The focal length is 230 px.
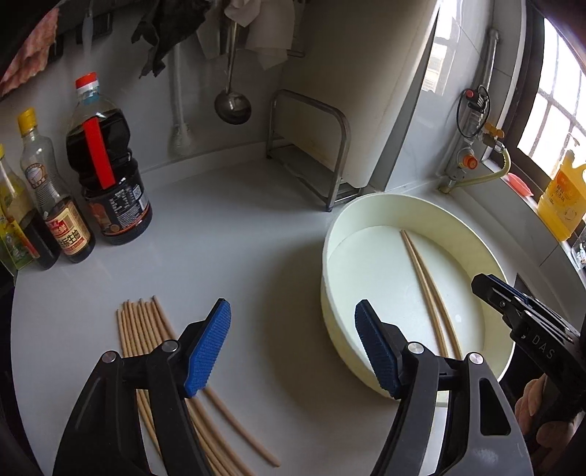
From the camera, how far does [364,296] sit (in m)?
0.250

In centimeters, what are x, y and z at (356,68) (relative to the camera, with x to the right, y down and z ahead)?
(9.1, -25.2, 23.9)

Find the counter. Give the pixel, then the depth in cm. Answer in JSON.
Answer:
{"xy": [238, 238], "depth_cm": 32.0}

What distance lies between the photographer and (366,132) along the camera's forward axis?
0.872 ft

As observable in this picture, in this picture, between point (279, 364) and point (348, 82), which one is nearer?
point (279, 364)

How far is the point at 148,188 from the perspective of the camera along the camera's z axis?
37.0 cm

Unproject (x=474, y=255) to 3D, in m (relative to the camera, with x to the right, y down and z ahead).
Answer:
(0.294, 0.018, 0.277)

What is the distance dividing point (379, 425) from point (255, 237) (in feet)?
0.975

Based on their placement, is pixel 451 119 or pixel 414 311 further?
pixel 451 119

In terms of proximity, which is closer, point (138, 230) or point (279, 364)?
point (279, 364)

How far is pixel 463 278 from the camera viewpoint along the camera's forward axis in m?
0.284

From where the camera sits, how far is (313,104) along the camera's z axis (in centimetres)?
30.0

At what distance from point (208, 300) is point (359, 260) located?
0.197 m

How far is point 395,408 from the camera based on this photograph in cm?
18.0

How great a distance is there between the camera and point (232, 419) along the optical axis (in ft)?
0.533

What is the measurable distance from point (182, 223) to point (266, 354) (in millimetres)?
239

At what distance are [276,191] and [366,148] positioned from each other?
0.613 ft

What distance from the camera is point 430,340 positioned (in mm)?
214
